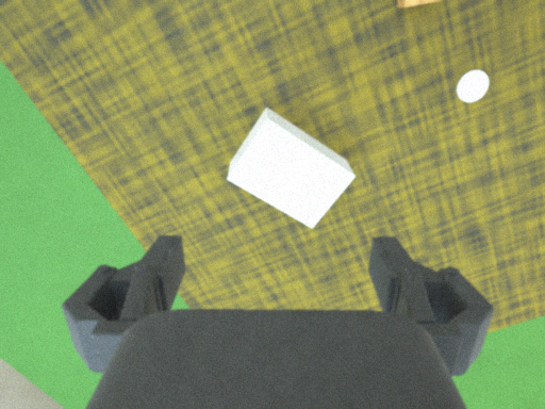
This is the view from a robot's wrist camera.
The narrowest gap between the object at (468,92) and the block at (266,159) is 88 millimetres.
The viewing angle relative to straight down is 28°.
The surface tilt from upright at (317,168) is 90°.
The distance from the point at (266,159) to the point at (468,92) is 149 millimetres.
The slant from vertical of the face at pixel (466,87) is 90°.
